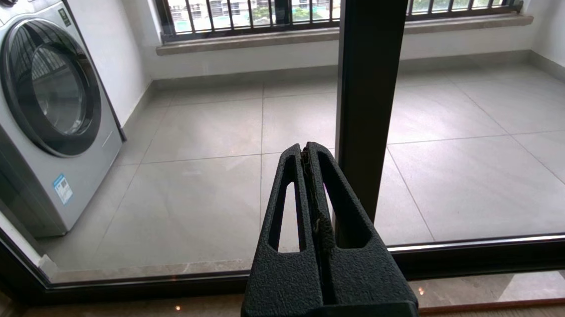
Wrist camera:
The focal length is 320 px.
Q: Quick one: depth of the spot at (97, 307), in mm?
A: 940 mm
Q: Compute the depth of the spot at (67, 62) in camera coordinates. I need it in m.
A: 1.179 m
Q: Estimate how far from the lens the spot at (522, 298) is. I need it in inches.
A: 33.2 in
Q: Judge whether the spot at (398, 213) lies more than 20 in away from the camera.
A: Yes
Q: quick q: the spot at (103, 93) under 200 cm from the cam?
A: Yes
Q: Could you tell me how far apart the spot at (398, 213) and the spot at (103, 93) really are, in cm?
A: 134.1 cm
